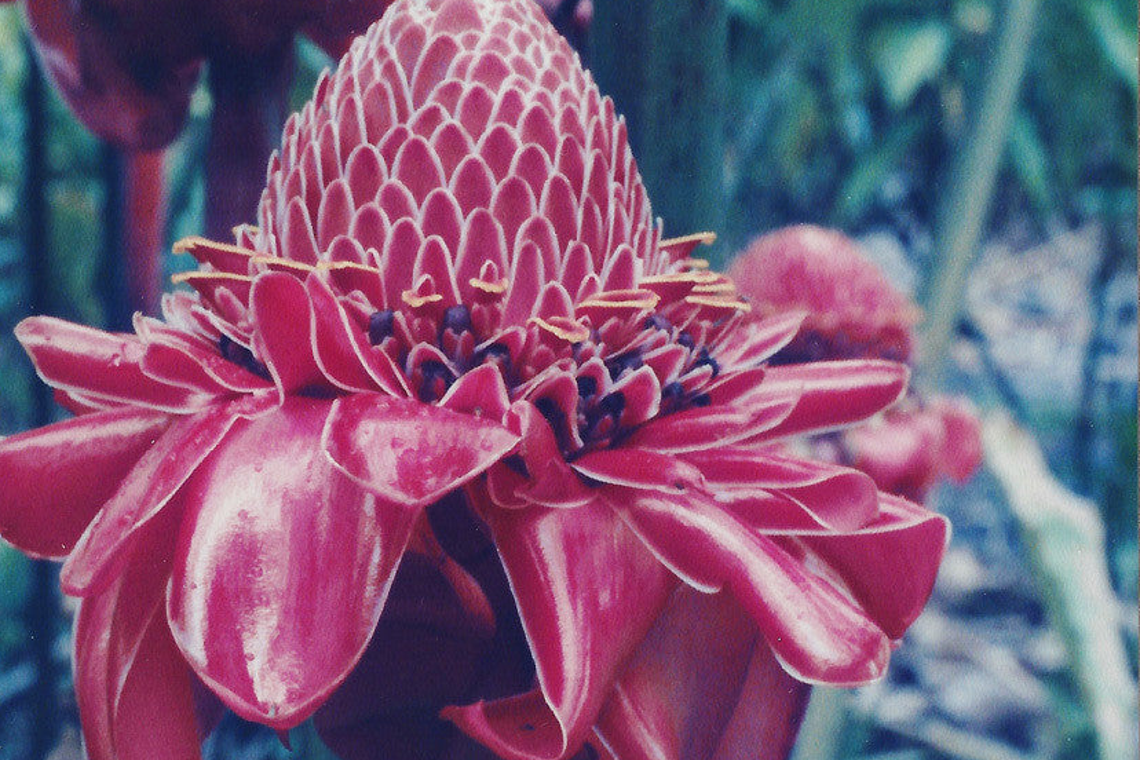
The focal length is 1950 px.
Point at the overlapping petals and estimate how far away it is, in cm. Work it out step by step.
Pixel: (481, 444)
Opposite edges: (33, 320), (880, 671)
Span in pixels = sqrt((880 - 33)^2 + (671 - 320)^2) = 917 px
Real span ≈ 13.3 cm
Depth = focal length * real span / span in pixels = 1950 * 13.3 / 917 = 28.3 cm
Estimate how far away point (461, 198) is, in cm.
29.8
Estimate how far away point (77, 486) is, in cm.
29.1
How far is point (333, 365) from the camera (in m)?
0.278
